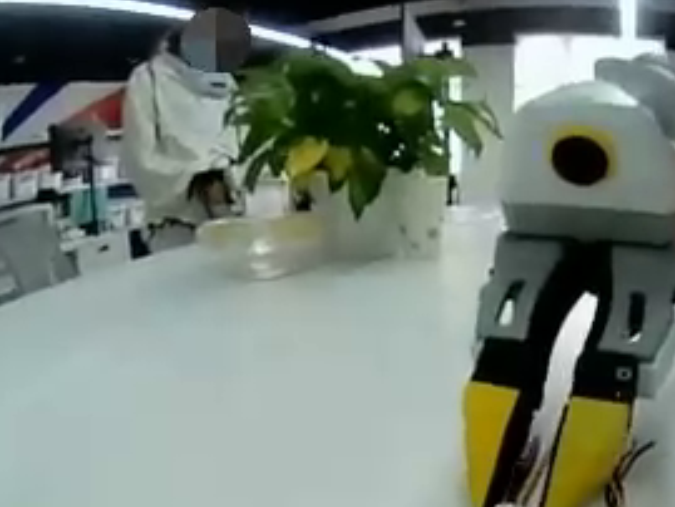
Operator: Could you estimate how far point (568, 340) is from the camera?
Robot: About 35.1 cm
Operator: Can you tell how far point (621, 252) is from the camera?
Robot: About 20.3 cm
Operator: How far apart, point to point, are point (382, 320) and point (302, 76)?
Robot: About 39.6 cm
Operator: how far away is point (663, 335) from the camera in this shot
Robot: About 16.9 cm
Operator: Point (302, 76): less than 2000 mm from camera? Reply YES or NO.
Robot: YES
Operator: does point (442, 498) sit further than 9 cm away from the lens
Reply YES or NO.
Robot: YES
